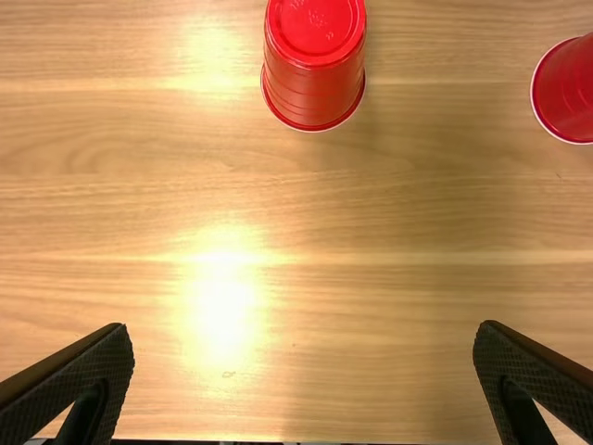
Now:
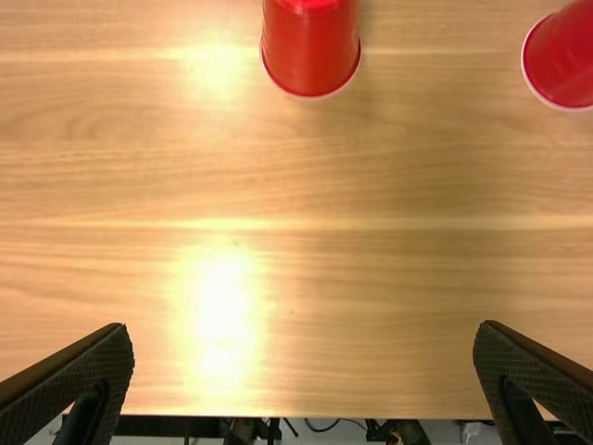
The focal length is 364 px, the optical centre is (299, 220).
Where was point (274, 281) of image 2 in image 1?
[277, 314]
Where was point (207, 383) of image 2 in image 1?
[213, 411]
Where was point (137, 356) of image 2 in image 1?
[145, 385]
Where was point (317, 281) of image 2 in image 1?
[319, 314]
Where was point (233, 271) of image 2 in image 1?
[236, 304]
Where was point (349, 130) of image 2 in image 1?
[353, 163]
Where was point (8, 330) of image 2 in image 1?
[18, 361]
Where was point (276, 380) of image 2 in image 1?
[279, 408]
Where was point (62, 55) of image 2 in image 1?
[58, 84]
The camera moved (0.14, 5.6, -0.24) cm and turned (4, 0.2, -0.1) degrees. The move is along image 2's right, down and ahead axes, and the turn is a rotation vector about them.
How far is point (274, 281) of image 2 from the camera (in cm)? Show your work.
Same point in image 1: (277, 314)
Lens distortion: small
Without the rotation = (277, 314) rotated by (-4, -0.2, 0.1) degrees = (275, 342)
Shift in y = 342 − 281 = 61 px
Pixels from centre = 342 − 220 = 122 px
Depth = (focal length × move down − pixels from centre × move ahead) / shift = (364 × 5.6 − 122 × (-0.24)) / 61 = (2038.4 − (-29.28)) / 61 = 2067.68 / 61 = 33.9 cm
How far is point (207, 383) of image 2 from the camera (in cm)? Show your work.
Same point in image 1: (213, 411)
Lens distortion: small
Without the rotation = (213, 411) rotated by (-4, -0.2, 0.1) degrees = (208, 445)
Shift in y = 445 − 383 = 62 px
Pixels from centre = 445 − 220 = 225 px
Depth = (focal length × move down − pixels from centre × move ahead) / shift = (364 × 5.6 − 225 × (-0.24)) / 62 = (2038.4 − (-54)) / 62 = 2092.4 / 62 = 33.7 cm
